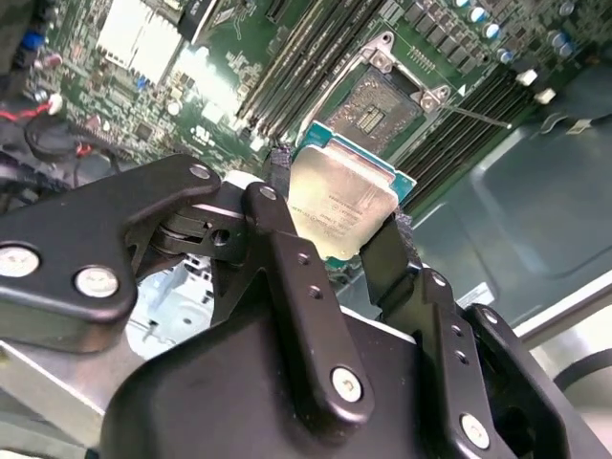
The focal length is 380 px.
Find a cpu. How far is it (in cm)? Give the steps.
Pixel: (339, 206)
Edge pixels: (289, 170), (380, 226)
Size in the image = sqrt((380 - 289)**2 + (226 - 170)**2) = 107 px
Actual size ~ 4.2 cm
Distance from the camera = focal length * actual size / size in the image = 380 * 4.2 / 107 = 14.9 cm
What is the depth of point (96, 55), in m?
0.261
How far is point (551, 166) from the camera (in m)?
0.241
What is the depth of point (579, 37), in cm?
24.5
